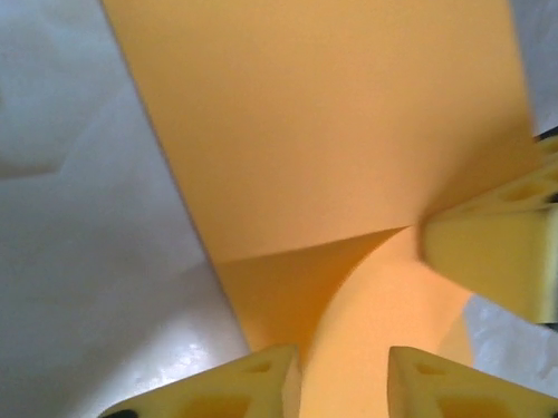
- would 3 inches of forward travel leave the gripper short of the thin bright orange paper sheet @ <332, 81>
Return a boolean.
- False
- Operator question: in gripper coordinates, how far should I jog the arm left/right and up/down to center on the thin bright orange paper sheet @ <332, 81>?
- 0.1 inches left and 2.0 inches up
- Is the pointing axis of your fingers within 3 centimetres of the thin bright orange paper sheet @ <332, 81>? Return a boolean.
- False
